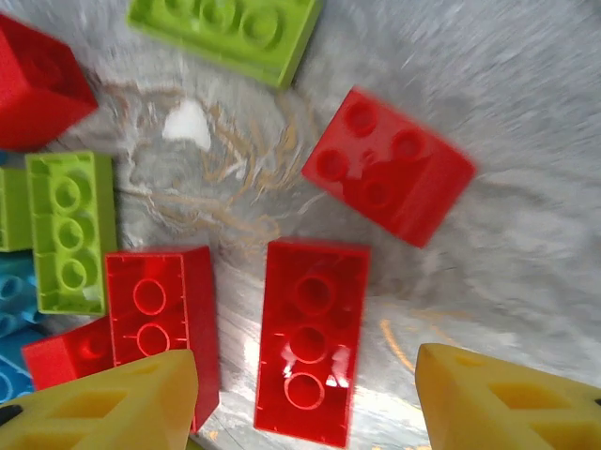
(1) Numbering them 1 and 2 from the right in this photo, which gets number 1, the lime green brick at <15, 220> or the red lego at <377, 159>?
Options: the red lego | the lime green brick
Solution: the red lego
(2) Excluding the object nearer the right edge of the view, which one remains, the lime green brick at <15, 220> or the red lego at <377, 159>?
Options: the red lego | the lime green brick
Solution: the lime green brick
